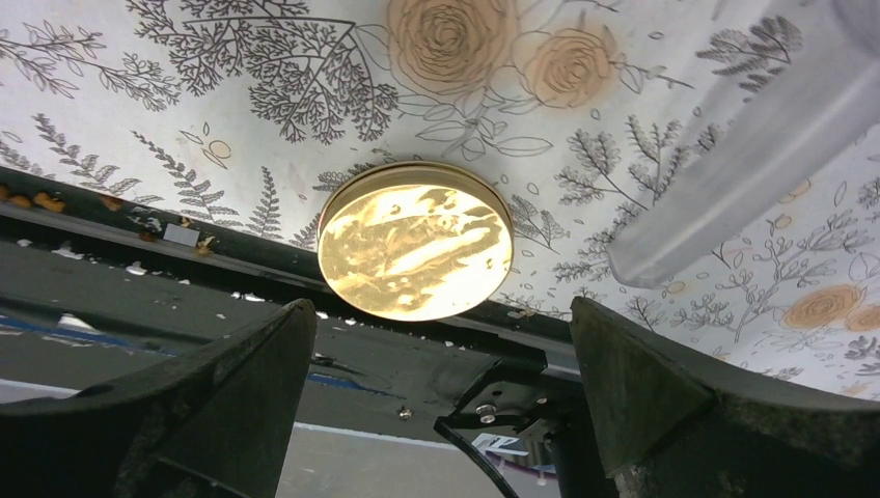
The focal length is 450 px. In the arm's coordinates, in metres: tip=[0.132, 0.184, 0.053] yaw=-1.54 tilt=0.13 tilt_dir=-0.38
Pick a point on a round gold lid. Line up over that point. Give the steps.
Round gold lid: pixel (413, 225)
Going straight down, the gripper lands at: (437, 231)
Error right in the picture ≈ -0.009 m
Error up in the picture ≈ 0.003 m
Picture right, in the arm's axes = (cos(yaw), sin(yaw)) = (cos(-1.54), sin(-1.54)) = (0.031, -1.000)
Picture up, in the arm's axes = (-sin(yaw), cos(yaw)) = (1.000, 0.031)
Move = error right · picture right + error up · picture up = -0.009 · (0.031, -1.000) + 0.003 · (1.000, 0.031) = (0.003, 0.009) m
Goal = tip + move = (0.132, 0.184) + (0.003, 0.009) = (0.135, 0.193) m
Length of the move = √(0.003² + 0.009²) = 0.009 m
Lined up before moving (within 0.02 m)? 0.009 < 0.02, so yes
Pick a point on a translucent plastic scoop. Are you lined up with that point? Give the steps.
Translucent plastic scoop: pixel (814, 109)
Going straight down, the gripper lands at: (437, 231)
Error right in the picture ≈ 0.140 m
Error up in the picture ≈ 0.041 m
Picture right, in the arm's axes = (cos(yaw), sin(yaw)) = (cos(-1.54), sin(-1.54)) = (0.031, -1.000)
Picture up, in the arm's axes = (-sin(yaw), cos(yaw)) = (1.000, 0.031)
Move = error right · picture right + error up · picture up = 0.140 · (0.031, -1.000) + 0.041 · (1.000, 0.031) = (0.045, -0.139) m
Goal = tip + move = (0.132, 0.184) + (0.045, -0.139) = (0.177, 0.045) m
Length of the move = √(0.045² + (-0.139)²) = 0.146 m
Lined up (within 0.02 m)? 0.146 ≥ 0.02, so no
